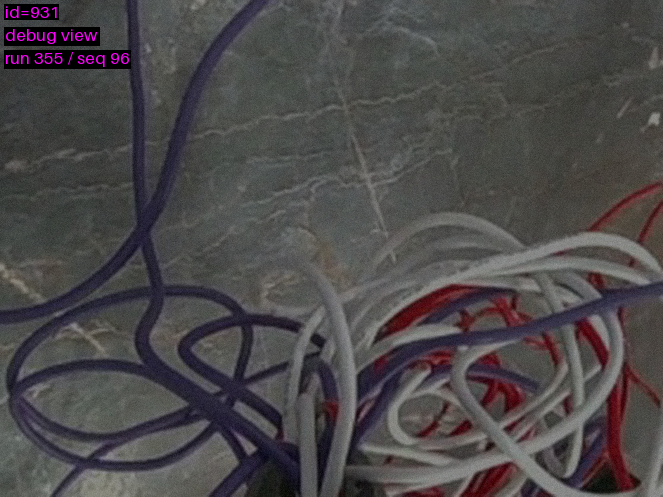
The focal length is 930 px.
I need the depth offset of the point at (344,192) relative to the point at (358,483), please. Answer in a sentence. The distance from the camera to the point at (344,192) minus the distance to the point at (358,483) comes out to 4.1 in.
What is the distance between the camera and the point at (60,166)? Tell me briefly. The point at (60,166) sits 6.8 in from the camera.
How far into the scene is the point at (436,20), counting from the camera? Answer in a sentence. In camera coordinates, the point at (436,20) has a depth of 8.9 in.
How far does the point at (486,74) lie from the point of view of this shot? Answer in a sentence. The distance from the camera to the point at (486,74) is 9.8 in.
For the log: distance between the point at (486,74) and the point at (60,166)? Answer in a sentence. Measured point to point, the point at (486,74) and the point at (60,166) are 4.7 in apart.
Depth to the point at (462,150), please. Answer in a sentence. From the lens, the point at (462,150) is about 10.0 in away.
